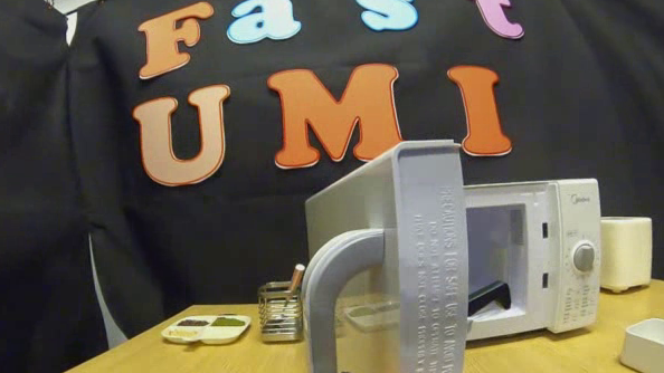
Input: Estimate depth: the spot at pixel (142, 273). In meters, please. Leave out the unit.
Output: 0.984
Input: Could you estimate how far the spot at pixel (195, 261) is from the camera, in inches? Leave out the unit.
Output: 37.4
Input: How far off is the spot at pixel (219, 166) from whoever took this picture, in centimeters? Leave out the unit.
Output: 95.4
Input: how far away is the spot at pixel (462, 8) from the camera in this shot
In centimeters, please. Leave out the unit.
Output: 101.2
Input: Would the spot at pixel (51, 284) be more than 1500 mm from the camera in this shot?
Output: No
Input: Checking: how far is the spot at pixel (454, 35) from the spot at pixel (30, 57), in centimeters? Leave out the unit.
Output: 133.0
